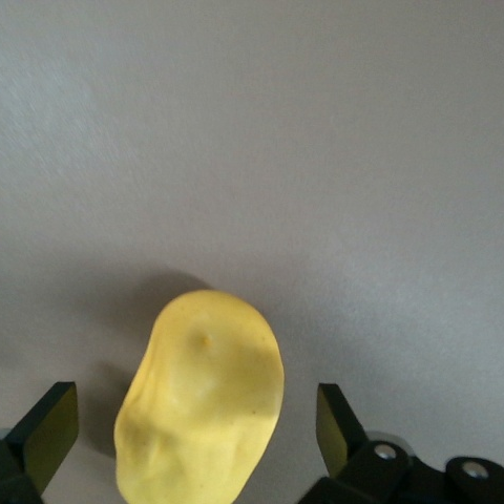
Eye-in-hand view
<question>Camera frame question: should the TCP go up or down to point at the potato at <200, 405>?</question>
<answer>up</answer>
